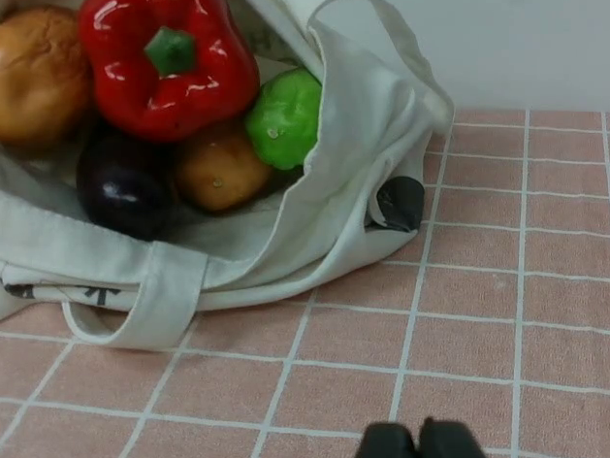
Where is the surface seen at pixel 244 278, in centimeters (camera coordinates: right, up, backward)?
(-2.7, -2.2, -39.4)

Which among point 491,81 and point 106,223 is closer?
point 106,223

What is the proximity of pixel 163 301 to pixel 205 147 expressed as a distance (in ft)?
0.322

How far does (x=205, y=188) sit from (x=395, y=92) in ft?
0.356

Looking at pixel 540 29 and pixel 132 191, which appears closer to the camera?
pixel 132 191

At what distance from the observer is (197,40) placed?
16.19 inches

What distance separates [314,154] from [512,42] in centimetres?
23.4

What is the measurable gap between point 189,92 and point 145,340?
117mm

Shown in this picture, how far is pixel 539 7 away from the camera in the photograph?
0.551 metres

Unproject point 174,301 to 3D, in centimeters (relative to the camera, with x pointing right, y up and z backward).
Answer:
(-5.6, -3.1, -37.9)

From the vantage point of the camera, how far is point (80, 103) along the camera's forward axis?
418mm

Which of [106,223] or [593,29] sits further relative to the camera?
[593,29]

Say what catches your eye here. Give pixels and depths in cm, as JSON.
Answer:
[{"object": "pepper", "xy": [168, 49], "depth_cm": 40.8}]

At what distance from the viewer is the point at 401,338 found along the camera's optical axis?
391mm

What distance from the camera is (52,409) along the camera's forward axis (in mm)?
360

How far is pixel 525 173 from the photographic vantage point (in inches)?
20.08

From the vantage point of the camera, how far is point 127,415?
356mm

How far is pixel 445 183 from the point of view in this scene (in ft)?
1.646
